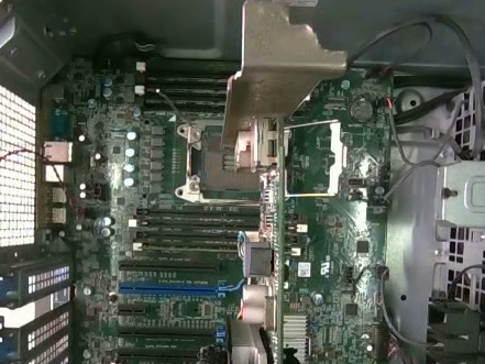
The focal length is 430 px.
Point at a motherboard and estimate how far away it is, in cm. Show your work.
Pixel: (176, 233)
Opposite edges: (58, 233), (384, 239)
Apparent size = sqrt((384 - 58)^2 + (239 - 233)^2) = 326 px
True size: about 29.4 cm
Distance = focal length * true size / apparent size = 430 * 29.4 / 326 = 38.8 cm
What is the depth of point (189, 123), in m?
0.389
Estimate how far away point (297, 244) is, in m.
0.387
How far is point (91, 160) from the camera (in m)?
0.390
